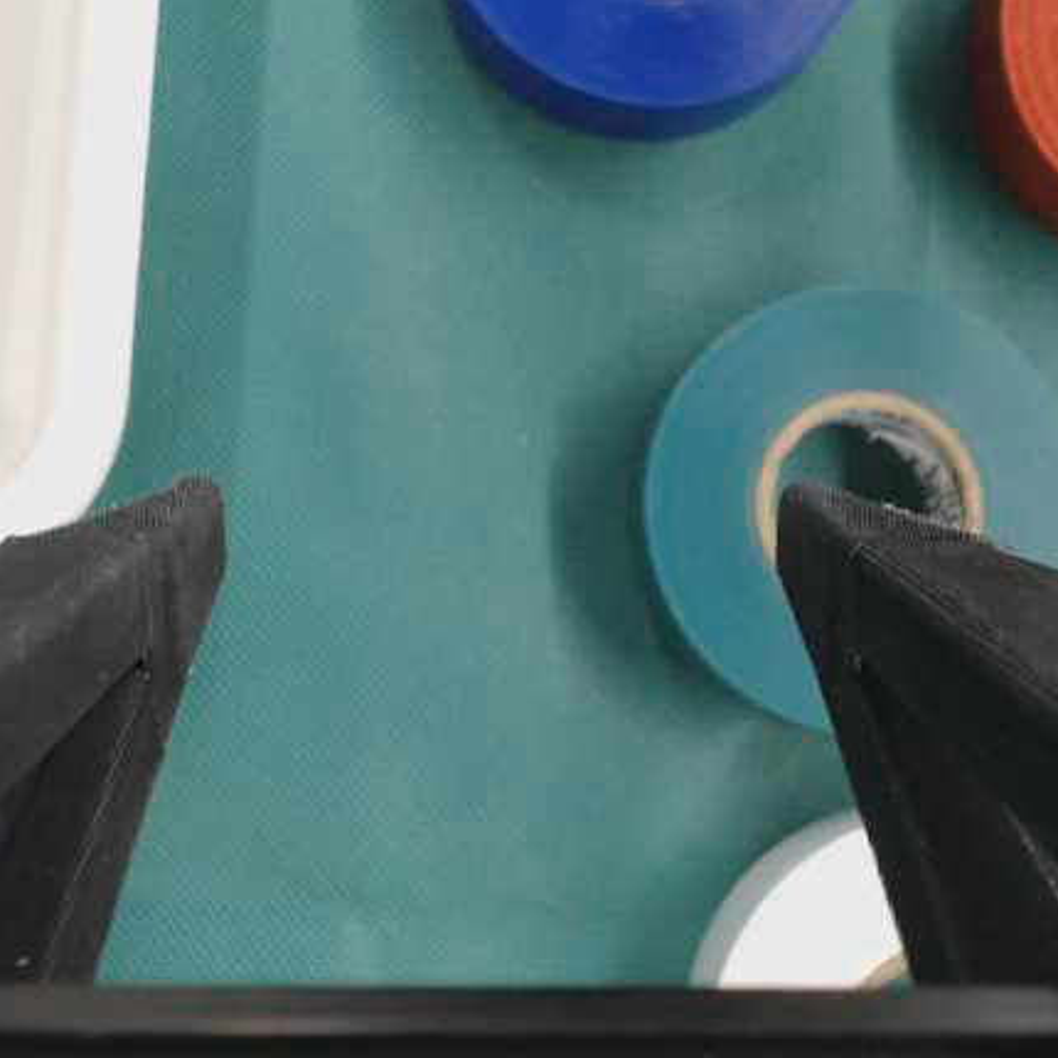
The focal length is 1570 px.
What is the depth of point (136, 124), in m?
0.226
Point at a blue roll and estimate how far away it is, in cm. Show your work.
Position in the image: (616, 50)
Opposite edges: (451, 7), (847, 7)
Span in the image = 847 − 451 = 396 px
Real span ≈ 6.6 cm
Depth = focal length × real span / span in the image = 1570 × 6.6 / 396 = 26.2 cm
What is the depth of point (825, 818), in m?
0.260
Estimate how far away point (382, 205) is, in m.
0.271
